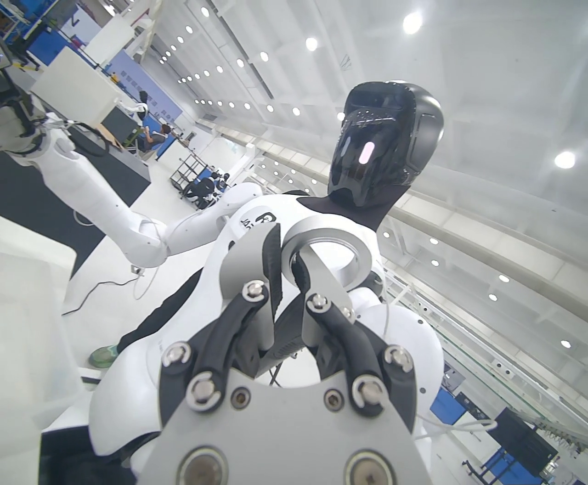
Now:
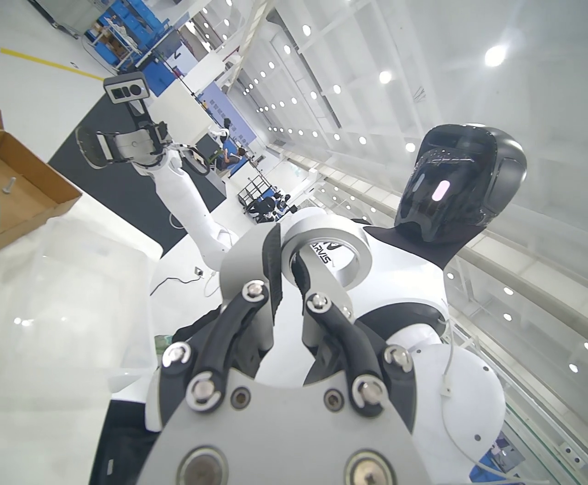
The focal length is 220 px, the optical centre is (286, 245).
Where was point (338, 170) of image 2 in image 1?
[276, 143]
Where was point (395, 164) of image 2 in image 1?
[329, 134]
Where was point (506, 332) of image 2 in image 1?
[435, 276]
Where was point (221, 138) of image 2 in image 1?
[139, 114]
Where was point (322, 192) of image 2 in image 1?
[262, 168]
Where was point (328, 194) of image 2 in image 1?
[269, 169]
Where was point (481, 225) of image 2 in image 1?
[405, 184]
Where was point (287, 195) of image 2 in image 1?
[226, 174]
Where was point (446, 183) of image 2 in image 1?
[371, 144]
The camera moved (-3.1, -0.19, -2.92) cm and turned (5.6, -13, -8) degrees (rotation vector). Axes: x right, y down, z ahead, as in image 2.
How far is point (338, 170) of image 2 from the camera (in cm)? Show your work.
Match in image 1: (276, 143)
Lens distortion: small
With the camera's turn undone = (276, 143) rotated by (-5.6, 13, 8) degrees = (338, 169)
Parallax in y = 169 - 170 = -1 px, too small to triangulate
Depth ≈ 710.0 cm
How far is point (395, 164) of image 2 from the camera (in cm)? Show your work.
Match in image 1: (329, 134)
Lens distortion: small
With the camera's turn undone = (329, 134) rotated by (-5.6, 13, 8) degrees = (396, 163)
Parallax in x = 396 - 395 = 1 px, too small to triangulate
Depth ≈ 559.0 cm
